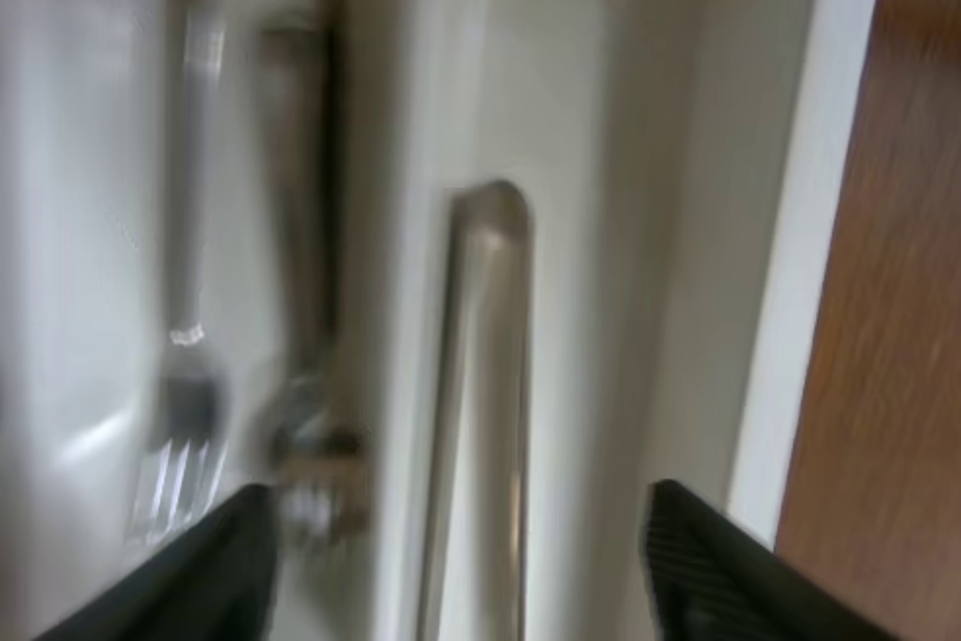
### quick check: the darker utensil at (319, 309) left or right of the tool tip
left

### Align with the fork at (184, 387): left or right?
left

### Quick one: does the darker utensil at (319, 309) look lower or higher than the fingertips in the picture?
higher

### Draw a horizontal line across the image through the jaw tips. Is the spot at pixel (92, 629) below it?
yes

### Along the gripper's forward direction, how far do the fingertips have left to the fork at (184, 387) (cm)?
10.8 cm

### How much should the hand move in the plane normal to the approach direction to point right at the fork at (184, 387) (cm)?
left 9.6 cm, down 5.2 cm

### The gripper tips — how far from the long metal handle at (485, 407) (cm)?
12.7 cm

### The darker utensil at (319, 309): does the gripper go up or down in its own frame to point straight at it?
down

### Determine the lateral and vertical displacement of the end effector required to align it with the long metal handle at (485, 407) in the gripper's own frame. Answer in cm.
right 0.7 cm, down 6.2 cm

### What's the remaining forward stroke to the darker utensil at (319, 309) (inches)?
4.6 in

